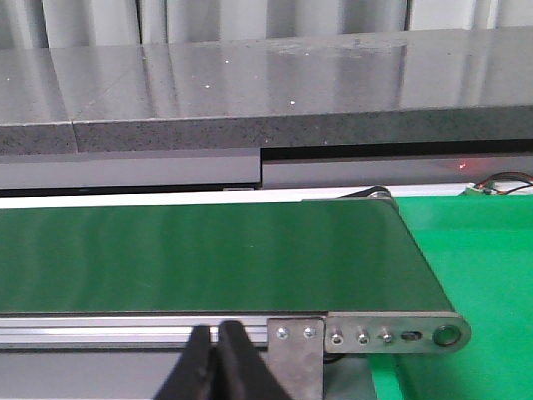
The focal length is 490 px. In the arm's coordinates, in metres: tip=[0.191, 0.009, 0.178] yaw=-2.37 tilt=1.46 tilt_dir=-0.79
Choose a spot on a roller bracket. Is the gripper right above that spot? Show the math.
Roller bracket: pixel (395, 337)
Where the gripper would land: below the image
Error right in the image ≈ 0.097 m
Error up in the image ≈ 0.137 m
Image right, in the arm's axes = (cos(yaw), sin(yaw)) = (cos(-2.37), sin(-2.37)) = (-0.717, -0.697)
Image up, in the arm's axes = (-sin(yaw), cos(yaw)) = (0.697, -0.717)
Move = error right · image right + error up · image up = 0.097 · (-0.717, -0.697) + 0.137 · (0.697, -0.717) = (0.026, -0.166) m
Goal = tip + move = (0.191, 0.009) + (0.026, -0.166) = (0.217, -0.157) m
Distance to move = √(0.026² + (-0.166)²) = 0.168 m
Lined up (within 0.02 m)? 0.168 ≥ 0.02, so no
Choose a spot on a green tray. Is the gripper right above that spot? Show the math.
Green tray: pixel (484, 269)
Where the gripper would land: below the image
Error right in the image ≈ 0.228 m
Error up in the image ≈ 0.283 m
Image right, in the arm's axes = (cos(yaw), sin(yaw)) = (cos(-2.37), sin(-2.37)) = (-0.717, -0.697)
Image up, in the arm's axes = (-sin(yaw), cos(yaw)) = (0.697, -0.717)
Move = error right · image right + error up · image up = 0.228 · (-0.717, -0.697) + 0.283 · (0.697, -0.717) = (0.034, -0.362) m
Goal = tip + move = (0.191, 0.009) + (0.034, -0.362) = (0.225, -0.353) m
Distance to move = √(0.034² + (-0.362)²) = 0.364 m
Lined up (within 0.02 m)? 0.364 ≥ 0.02, so no
